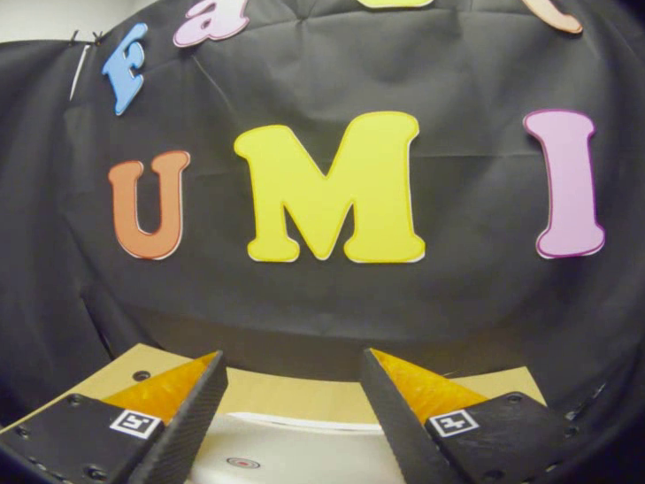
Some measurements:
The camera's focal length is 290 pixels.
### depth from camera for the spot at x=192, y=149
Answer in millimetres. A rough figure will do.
553

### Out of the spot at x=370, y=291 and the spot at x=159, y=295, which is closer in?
spot at x=370, y=291

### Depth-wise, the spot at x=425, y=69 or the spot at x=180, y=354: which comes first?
spot at x=425, y=69

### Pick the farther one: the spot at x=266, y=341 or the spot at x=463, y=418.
spot at x=266, y=341

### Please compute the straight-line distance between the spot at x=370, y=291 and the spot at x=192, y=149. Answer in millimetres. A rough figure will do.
510

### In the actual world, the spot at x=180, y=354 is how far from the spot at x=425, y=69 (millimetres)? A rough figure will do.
1009

